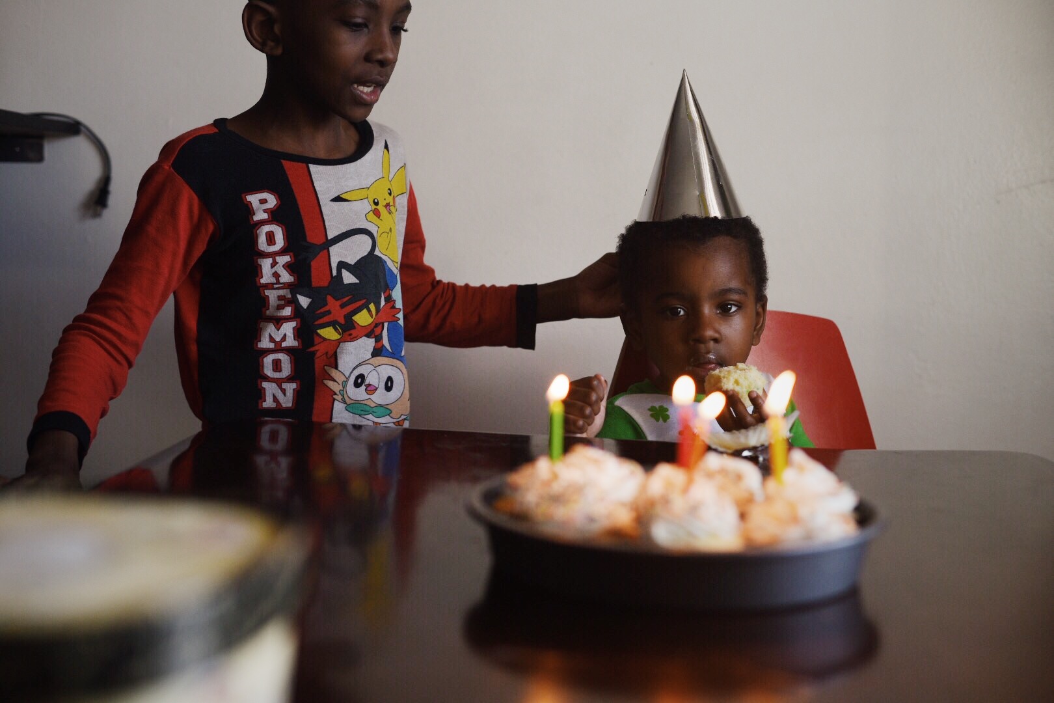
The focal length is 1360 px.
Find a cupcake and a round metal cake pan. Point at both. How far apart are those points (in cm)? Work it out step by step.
Cupcake: at (579, 492), depth ≈ 76.0 cm
Round metal cake pan: at (673, 568), depth ≈ 72.6 cm
Offset in the image plane ≈ 6.2 cm
Depth offset = 76.0 - 72.6 = 3.4 cm
Straight-line distance = √(offset in the image plane² + depth offset²) = √(6.2² + 3.4²) = 7.1 cm
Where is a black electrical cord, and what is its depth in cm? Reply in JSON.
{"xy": [102, 151], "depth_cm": 182.6}
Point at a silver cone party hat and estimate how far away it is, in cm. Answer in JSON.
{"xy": [688, 168], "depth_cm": 142.8}
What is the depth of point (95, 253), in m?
1.841
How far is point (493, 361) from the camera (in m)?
1.835
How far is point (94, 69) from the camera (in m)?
1.820
